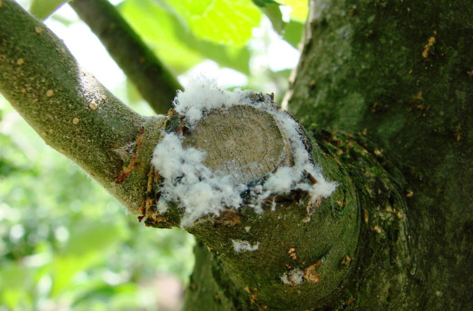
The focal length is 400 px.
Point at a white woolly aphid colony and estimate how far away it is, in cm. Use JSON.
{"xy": [212, 185], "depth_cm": 7.0}
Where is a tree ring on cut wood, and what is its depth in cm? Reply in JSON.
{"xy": [239, 143], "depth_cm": 7.4}
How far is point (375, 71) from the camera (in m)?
0.11
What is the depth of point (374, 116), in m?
0.11
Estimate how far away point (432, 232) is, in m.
0.09
